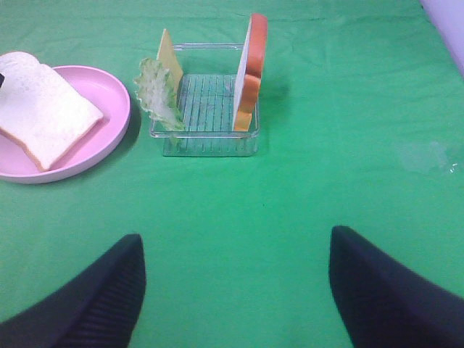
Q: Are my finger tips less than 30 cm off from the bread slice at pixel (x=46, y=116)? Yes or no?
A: no
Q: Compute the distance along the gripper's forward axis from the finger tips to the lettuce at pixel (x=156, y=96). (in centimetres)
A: 33.9 cm
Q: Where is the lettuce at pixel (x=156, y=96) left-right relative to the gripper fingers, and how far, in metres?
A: 0.084 m to the left
